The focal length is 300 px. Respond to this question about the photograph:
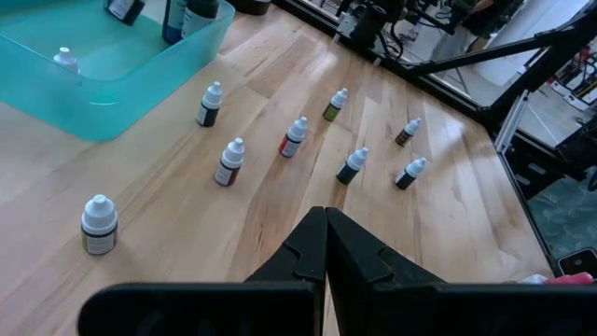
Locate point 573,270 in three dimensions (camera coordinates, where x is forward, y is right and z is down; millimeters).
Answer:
(381, 347, 126)

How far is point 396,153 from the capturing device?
444 mm

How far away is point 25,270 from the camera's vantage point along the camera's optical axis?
16.9 centimetres

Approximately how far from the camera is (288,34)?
582 millimetres

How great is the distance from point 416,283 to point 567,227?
1.821ft

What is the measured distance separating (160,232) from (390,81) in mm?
570

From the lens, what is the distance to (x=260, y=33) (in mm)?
529

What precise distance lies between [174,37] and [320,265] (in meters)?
0.40

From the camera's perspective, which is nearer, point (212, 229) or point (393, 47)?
point (212, 229)

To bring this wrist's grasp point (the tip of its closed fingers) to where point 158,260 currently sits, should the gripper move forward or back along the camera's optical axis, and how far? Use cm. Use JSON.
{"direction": "forward", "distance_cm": 9.3}

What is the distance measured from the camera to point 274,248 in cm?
24.7

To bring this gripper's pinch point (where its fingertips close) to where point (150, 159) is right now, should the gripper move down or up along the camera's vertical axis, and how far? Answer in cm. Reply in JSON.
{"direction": "up", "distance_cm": 2.9}

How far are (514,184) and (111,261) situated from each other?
61.9cm

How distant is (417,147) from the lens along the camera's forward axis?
0.49 metres

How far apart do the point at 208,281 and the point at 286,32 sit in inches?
20.21

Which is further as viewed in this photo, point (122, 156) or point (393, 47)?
point (393, 47)

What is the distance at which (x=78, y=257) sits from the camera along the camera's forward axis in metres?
0.18

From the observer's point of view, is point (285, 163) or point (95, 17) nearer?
point (285, 163)

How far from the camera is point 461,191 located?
17.59 inches

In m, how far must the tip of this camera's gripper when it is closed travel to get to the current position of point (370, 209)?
0.23

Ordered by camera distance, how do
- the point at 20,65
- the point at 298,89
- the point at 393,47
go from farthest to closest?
the point at 393,47, the point at 298,89, the point at 20,65

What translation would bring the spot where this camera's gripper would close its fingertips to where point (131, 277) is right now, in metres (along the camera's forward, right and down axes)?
(0.079, -0.117, 0.048)

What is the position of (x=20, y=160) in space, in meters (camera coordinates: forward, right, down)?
(0.209, -0.196, -0.008)

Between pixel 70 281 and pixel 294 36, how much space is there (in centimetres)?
54.0

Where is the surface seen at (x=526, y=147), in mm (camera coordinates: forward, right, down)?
(637, 481, -50)

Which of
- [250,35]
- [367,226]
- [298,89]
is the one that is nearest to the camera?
[367,226]

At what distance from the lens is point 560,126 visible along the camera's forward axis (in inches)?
28.60
